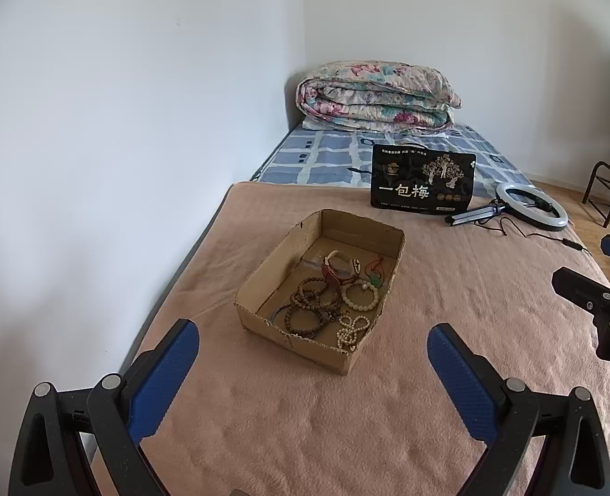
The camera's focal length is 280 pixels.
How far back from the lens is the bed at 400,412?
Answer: 27.9 cm
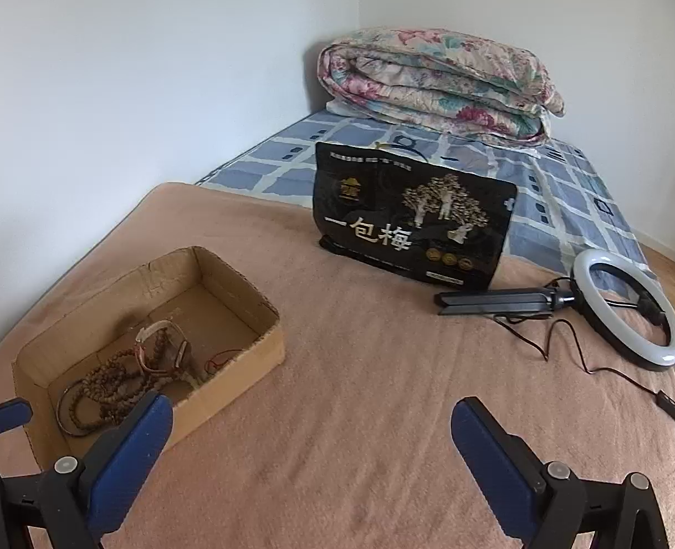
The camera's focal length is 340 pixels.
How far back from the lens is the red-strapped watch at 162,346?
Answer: 31.7 cm
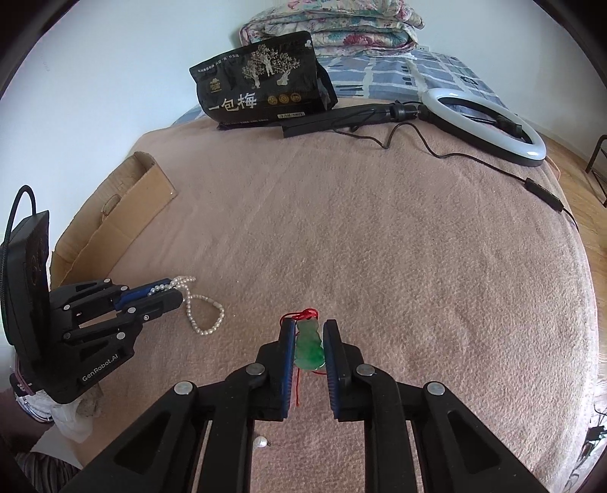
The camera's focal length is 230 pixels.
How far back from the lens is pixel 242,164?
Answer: 29.5 cm
